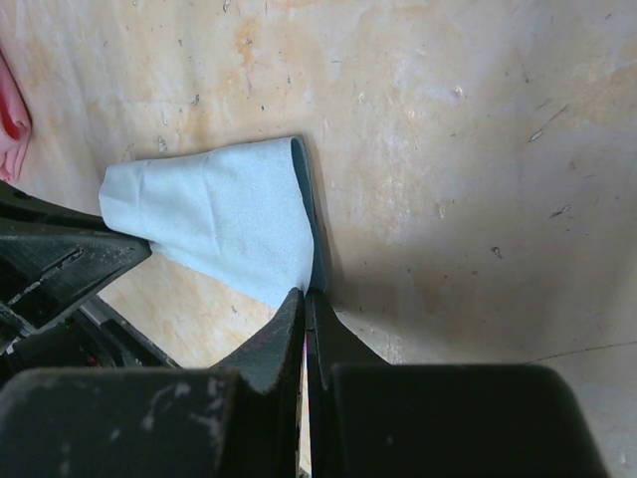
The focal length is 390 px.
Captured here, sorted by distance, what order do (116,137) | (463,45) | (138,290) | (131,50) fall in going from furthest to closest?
(138,290), (116,137), (131,50), (463,45)

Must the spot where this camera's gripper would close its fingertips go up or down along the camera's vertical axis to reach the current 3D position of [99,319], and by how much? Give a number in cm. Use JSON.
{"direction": "down", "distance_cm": 6.2}

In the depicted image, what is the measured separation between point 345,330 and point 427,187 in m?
0.044

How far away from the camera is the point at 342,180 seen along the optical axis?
0.124 metres

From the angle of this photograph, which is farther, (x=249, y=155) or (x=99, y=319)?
(x=99, y=319)

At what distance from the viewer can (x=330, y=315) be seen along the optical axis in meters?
0.112

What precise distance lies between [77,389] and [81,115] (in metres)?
0.275

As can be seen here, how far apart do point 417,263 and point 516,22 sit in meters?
0.064

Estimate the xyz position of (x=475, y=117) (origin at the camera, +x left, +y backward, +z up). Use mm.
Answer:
(-37, -91, 29)

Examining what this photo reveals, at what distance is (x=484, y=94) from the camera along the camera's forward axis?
0.088m

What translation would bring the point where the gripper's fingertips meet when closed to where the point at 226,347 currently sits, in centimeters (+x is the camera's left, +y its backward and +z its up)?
(4.9, -7.5, -4.0)

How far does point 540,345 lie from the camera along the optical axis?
3.89 inches

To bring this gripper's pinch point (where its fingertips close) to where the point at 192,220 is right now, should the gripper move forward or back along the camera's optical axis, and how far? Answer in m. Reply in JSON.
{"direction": "forward", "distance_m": 0.026}

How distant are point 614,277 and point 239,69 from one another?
128 millimetres

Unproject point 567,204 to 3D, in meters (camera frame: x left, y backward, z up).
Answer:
(-0.054, -0.084, 0.008)

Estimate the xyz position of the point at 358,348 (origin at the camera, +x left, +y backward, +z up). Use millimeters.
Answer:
(-9, -88, -24)

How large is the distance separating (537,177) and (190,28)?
13.5 centimetres

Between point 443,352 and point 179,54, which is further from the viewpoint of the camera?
point 179,54

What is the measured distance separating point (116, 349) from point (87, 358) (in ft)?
0.204

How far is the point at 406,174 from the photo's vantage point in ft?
0.356

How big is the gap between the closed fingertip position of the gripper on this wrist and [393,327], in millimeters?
35

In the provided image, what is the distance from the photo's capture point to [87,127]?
9.95 inches

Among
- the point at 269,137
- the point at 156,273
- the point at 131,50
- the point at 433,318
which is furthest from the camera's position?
the point at 156,273

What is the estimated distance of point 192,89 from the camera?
16.1 cm

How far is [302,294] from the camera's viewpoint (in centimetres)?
13.5

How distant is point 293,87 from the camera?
125 millimetres

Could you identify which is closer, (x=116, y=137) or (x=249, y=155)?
(x=249, y=155)
